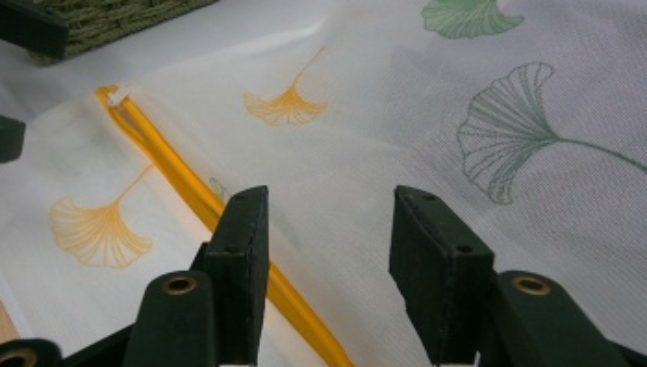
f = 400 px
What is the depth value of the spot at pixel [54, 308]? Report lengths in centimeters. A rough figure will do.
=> It's roughly 15 cm from the lens.
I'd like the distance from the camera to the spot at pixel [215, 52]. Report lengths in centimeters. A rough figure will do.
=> Roughly 27 cm.
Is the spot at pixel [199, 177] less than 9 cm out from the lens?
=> no
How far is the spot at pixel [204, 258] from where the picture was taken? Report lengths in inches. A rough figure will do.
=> 3 in.
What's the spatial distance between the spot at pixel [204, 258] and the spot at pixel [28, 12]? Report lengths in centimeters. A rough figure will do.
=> It comes to 21 cm.
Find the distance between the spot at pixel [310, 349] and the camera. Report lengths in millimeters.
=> It's roughly 153 mm from the lens.
